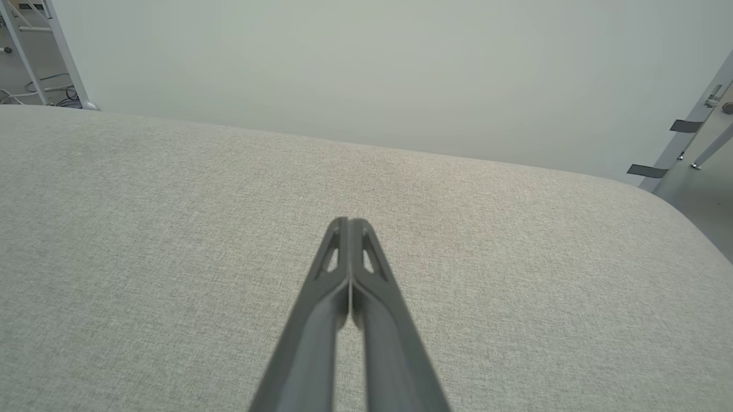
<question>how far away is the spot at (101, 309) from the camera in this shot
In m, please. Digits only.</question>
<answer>0.220</answer>
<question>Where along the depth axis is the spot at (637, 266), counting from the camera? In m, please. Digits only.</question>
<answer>0.328</answer>
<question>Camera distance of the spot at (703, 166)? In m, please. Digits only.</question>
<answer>1.486</answer>
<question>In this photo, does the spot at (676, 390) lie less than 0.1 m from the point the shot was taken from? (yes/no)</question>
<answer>No.</answer>
